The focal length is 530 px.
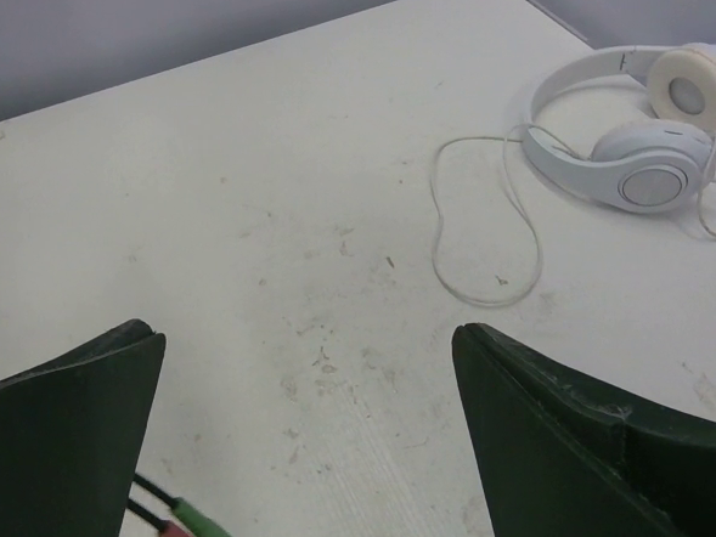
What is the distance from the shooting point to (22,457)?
0.077 meters

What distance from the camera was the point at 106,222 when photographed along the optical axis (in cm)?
49.6

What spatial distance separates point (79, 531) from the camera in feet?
0.314

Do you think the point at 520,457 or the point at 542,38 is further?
the point at 542,38

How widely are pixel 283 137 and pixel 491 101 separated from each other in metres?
0.229

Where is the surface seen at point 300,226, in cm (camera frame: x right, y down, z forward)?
(-5.3, -3.9, 48.6)

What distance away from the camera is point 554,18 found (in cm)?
68.3

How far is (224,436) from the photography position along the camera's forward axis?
1.209ft

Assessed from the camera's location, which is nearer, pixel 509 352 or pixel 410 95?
pixel 509 352

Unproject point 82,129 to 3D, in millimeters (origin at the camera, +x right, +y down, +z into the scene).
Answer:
(-319, -161, 583)

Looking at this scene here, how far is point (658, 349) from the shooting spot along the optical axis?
405 millimetres

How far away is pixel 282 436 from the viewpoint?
0.369 meters

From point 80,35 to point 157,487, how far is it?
54.0cm

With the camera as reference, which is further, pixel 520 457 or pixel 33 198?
pixel 33 198

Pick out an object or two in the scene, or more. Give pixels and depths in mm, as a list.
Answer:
- all-white headset (631, 162): 438 mm
- pale scuffed table (229, 198): 509 mm

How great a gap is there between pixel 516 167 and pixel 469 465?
0.295 metres

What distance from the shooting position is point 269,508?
0.340 m

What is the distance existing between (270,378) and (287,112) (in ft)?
1.057
